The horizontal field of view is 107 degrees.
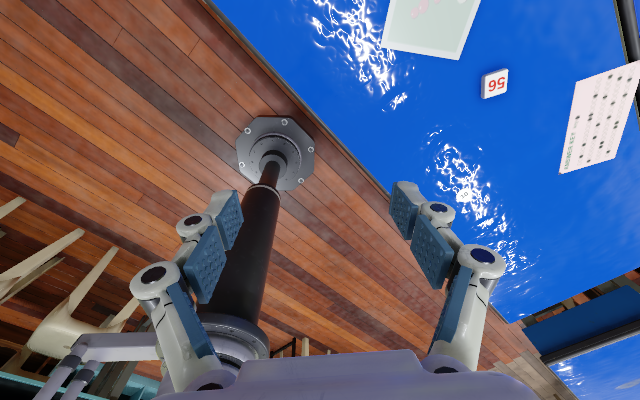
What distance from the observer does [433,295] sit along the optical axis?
5.746 ft

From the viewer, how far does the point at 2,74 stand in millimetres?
929

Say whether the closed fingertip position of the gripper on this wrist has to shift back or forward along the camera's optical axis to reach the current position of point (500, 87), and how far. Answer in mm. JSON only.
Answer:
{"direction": "forward", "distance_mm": 179}

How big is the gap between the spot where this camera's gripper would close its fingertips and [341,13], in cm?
26.4

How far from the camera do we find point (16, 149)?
107.9 cm

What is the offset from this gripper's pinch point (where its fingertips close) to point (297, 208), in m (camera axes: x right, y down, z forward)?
(-0.121, 0.042, 1.168)

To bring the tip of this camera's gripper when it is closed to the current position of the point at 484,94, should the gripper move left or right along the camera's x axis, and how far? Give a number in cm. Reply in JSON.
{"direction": "right", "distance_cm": 22.5}

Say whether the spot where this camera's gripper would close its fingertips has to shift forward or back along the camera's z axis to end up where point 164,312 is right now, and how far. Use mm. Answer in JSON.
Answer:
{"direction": "back", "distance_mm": 63}

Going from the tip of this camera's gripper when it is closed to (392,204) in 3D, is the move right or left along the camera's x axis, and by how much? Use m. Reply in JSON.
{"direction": "right", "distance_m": 0.046}

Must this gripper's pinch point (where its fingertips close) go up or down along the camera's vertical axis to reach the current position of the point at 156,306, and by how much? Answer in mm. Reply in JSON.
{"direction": "down", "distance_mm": 31}

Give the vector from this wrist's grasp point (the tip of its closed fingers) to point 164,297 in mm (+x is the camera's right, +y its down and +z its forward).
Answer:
(-48, 27, -63)

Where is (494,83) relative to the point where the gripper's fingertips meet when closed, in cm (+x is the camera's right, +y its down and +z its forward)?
(23.3, -15.9, 17.6)

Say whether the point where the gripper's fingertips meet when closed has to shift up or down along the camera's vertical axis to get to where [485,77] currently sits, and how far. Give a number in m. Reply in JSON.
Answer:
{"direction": "up", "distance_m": 0.165}

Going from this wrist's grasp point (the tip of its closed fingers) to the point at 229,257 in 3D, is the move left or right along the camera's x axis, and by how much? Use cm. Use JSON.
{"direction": "left", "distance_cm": 17.8}

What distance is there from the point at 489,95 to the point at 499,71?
0.095 ft

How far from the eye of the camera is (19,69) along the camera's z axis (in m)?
0.923

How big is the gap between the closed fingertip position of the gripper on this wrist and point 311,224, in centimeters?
123.7

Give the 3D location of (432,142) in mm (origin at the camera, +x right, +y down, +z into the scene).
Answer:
(172, -88, 365)

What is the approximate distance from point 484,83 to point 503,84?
2.5 cm

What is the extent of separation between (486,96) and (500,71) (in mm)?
31
